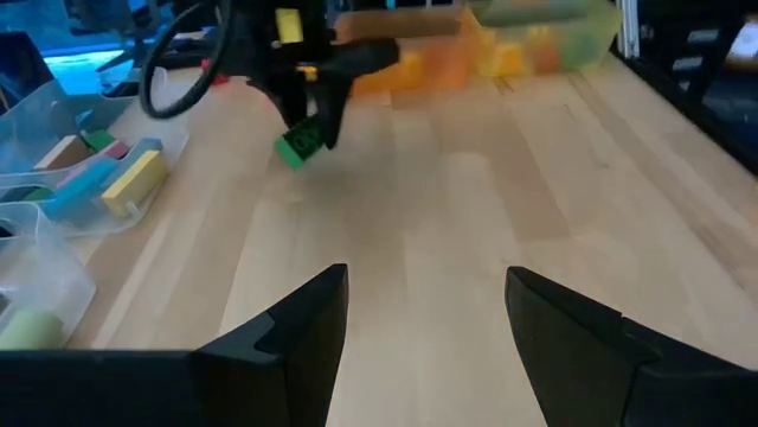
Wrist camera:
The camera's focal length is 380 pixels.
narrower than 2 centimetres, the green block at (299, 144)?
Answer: No
